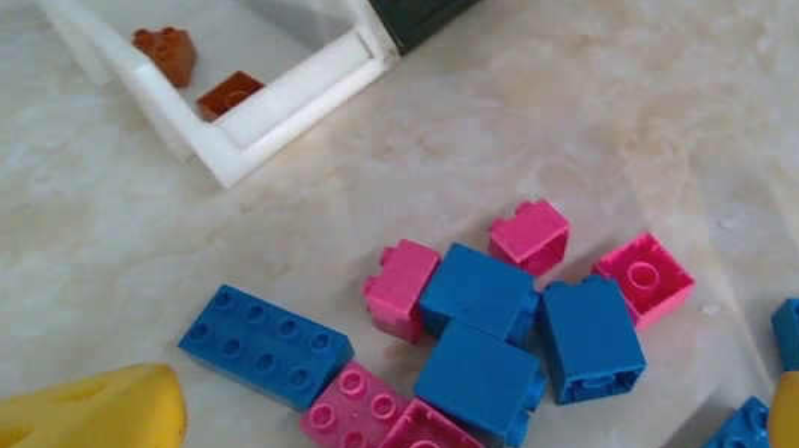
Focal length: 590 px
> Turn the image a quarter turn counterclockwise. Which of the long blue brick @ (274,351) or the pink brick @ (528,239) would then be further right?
The long blue brick
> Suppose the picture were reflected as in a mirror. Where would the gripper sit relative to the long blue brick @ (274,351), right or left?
Left
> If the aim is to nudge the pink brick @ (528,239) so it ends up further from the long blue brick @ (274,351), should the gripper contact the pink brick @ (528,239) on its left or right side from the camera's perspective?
Left
